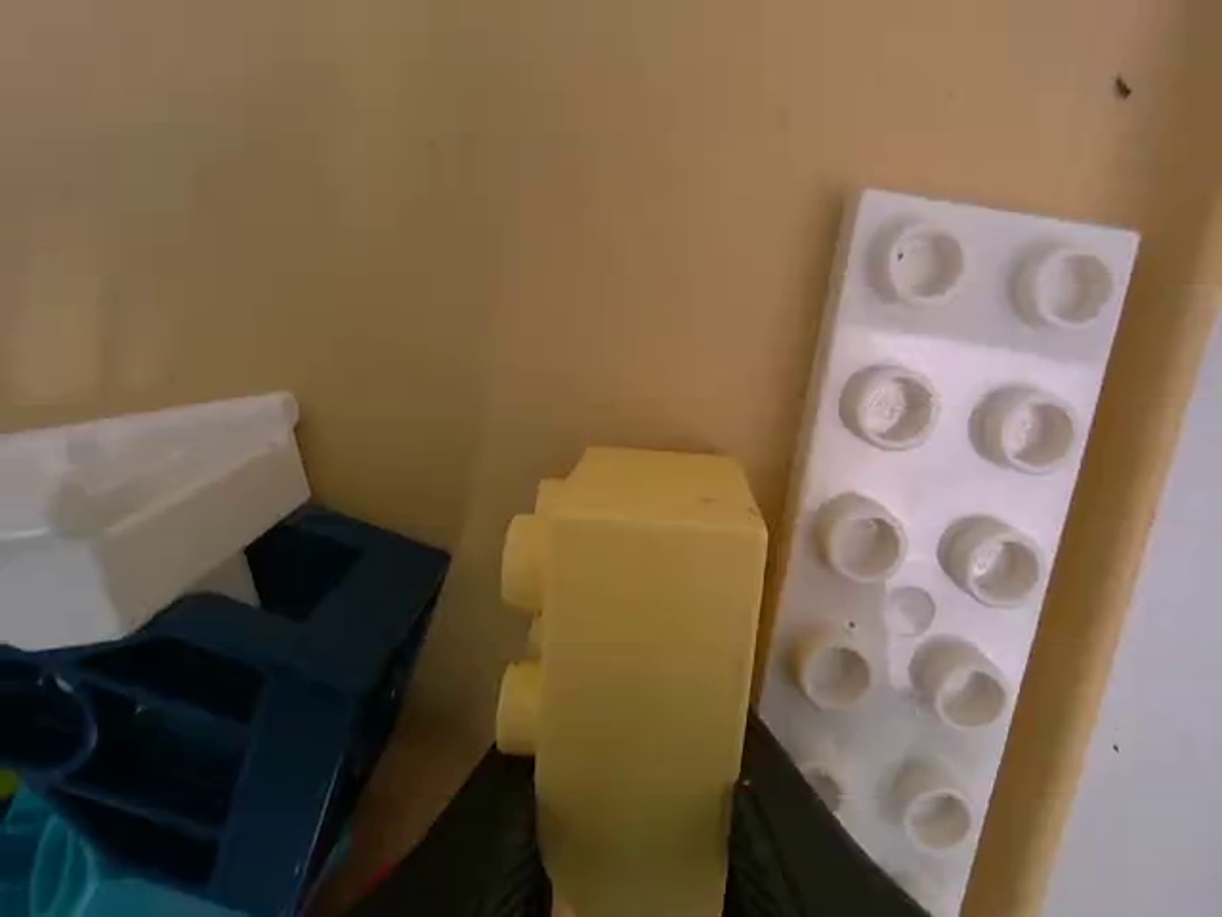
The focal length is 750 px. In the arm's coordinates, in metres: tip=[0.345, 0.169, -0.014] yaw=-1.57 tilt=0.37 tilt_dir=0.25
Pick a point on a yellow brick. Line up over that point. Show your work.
Yellow brick: pixel (650, 669)
Spot straight below the gripper: (631, 736)
Offset right in the picture ≈ 0.004 m
Offset up in the picture ≈ 0.017 m
Picture right, in the arm's axes = (cos(yaw), sin(yaw)) = (cos(-1.57), sin(-1.57)) = (0.001, -1.000)
Picture up, in the arm's axes = (-sin(yaw), cos(yaw)) = (1.000, 0.001)
Move = offset right × picture right + offset up × picture up = 0.004 × (0.001, -1.000) + 0.017 × (1.000, 0.001) = (0.017, -0.004) m
Target = tip + move = (0.345, 0.169) + (0.017, -0.004) = (0.362, 0.165) m
Distance to move = √(0.017² + (-0.004)²) = 0.017 m
Already lined up (within 0.02 m)? 0.017 < 0.02, so yes
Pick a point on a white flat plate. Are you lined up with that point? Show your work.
White flat plate: pixel (955, 516)
Spot straight below the gripper: (631, 736)
Offset right in the picture ≈ 0.040 m
Offset up in the picture ≈ 0.028 m
Picture right, in the arm's axes = (cos(yaw), sin(yaw)) = (cos(-1.57), sin(-1.57)) = (0.001, -1.000)
Picture up, in the arm's axes = (-sin(yaw), cos(yaw)) = (1.000, 0.001)
Move = offset right × picture right + offset up × picture up = 0.040 × (0.001, -1.000) + 0.028 × (1.000, 0.001) = (0.028, -0.040) m
Target = tip + move = (0.345, 0.169) + (0.028, -0.040) = (0.373, 0.129) m
Distance to move = √(0.028² + (-0.040)²) = 0.049 m
Lined up (within 0.02 m)? 0.049 ≥ 0.02, so no
